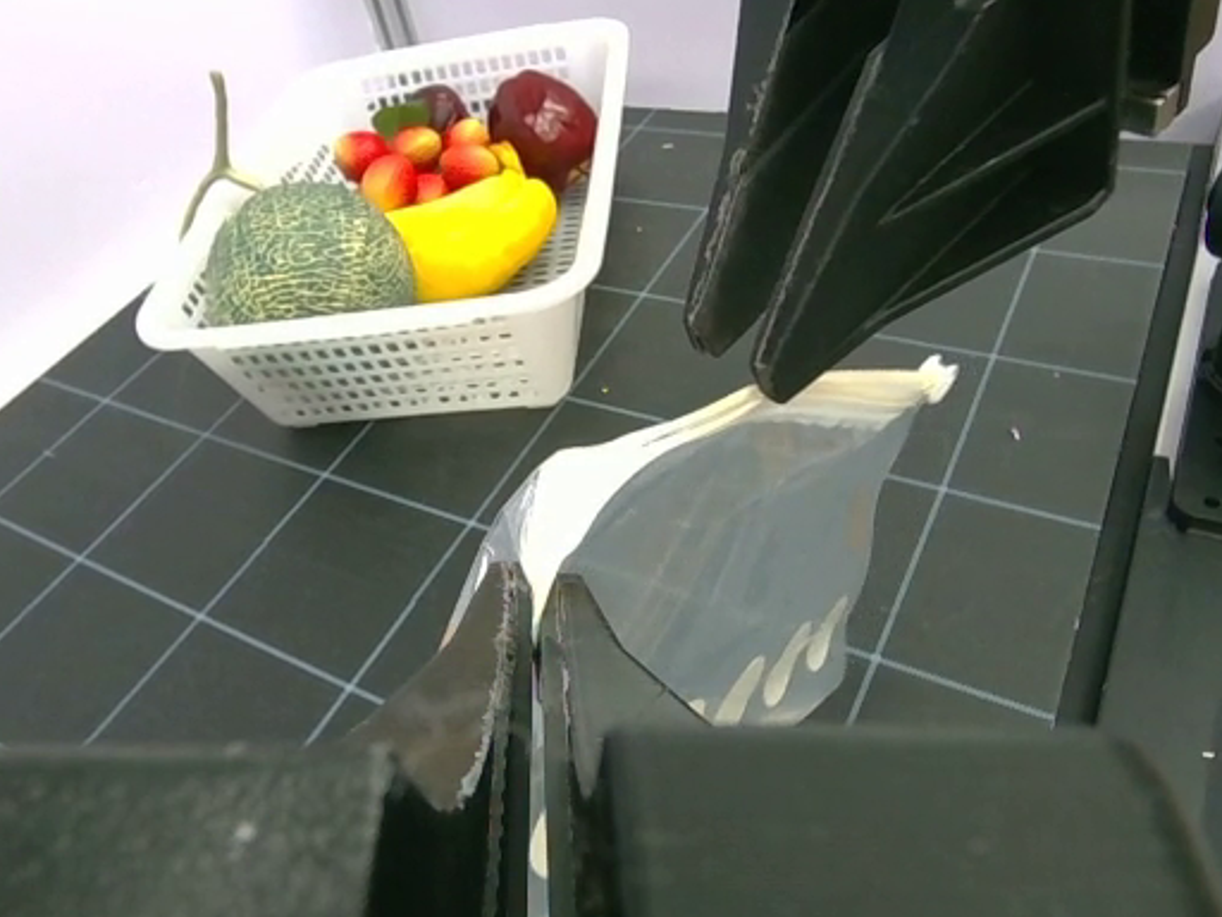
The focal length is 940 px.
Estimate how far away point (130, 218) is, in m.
0.75
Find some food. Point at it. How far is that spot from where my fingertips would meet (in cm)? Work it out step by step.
Where the fingertips would meet: pixel (537, 590), depth ≈ 14.9 cm
Food: pixel (538, 113), depth ≈ 65.1 cm
Ahead = object depth - fingertip depth = 65.1 - 14.9 = 50.2 cm
Right of the fingertips ≈ -1.1 cm
Down from the fingertips ≈ -27.0 cm
Distance = √(ahead² + right² + down²) = √(50.2² + (-1.1)² + (-27.0)²) = 57.0 cm
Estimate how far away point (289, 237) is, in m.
0.49
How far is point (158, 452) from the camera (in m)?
0.60
